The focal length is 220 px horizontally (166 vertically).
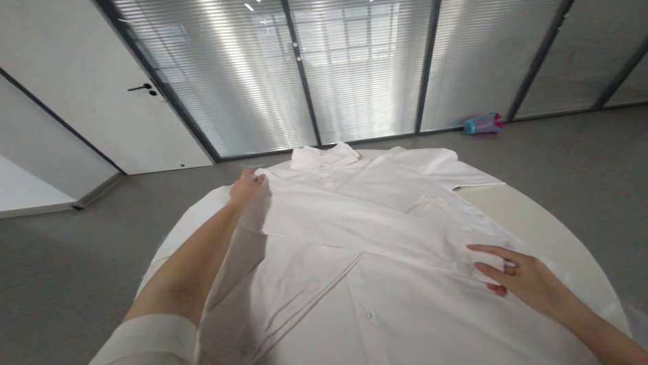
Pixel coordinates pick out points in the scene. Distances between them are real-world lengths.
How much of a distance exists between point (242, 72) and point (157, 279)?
3708 mm

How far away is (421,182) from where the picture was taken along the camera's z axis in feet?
1.741

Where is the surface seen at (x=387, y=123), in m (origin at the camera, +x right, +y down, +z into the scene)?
(1.706, -2.123, 5.659)

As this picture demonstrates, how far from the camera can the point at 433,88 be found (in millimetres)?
1984

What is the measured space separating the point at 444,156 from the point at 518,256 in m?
0.415

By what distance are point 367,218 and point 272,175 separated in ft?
1.020

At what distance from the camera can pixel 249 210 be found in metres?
0.509

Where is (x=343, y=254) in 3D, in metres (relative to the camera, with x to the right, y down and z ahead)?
(0.036, 0.168, 0.395)

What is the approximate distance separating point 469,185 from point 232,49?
369.3 cm

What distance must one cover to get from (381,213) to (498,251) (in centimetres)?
20.6

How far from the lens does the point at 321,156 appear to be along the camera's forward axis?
662 millimetres

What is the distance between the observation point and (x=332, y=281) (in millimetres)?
360

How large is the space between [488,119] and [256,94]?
3.154 meters

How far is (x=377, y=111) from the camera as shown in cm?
574.5

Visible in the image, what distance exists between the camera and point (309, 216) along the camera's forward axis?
19.10 inches

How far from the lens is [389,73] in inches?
256.74

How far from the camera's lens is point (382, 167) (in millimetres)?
600

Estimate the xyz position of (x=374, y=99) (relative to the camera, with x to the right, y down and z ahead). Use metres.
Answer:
(1.492, -3.225, 6.139)
